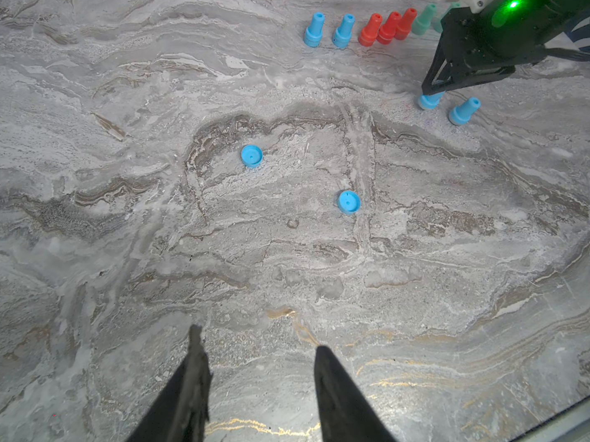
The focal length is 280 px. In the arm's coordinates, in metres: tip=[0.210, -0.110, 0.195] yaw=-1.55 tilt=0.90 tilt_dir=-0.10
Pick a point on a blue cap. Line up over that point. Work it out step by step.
Blue cap: at (348, 201)
Spot straight below the gripper: (234, 348)
Offset right in the picture ≈ 0.132 m
Offset up in the picture ≈ 0.147 m
Picture right, in the arm's axes = (cos(yaw), sin(yaw)) = (cos(-1.55), sin(-1.55)) = (0.021, -1.000)
Picture up, in the arm's axes = (-sin(yaw), cos(yaw)) = (1.000, 0.021)
Move = offset right × picture right + offset up × picture up = 0.132 × (0.021, -1.000) + 0.147 × (1.000, 0.021) = (0.150, -0.129) m
Target = tip + move = (0.210, -0.110) + (0.150, -0.129) = (0.360, -0.239) m
Distance to move = √(0.150² + (-0.129)²) = 0.198 m
Lined up before moving (within 0.02 m)? 0.198 ≥ 0.02, so no
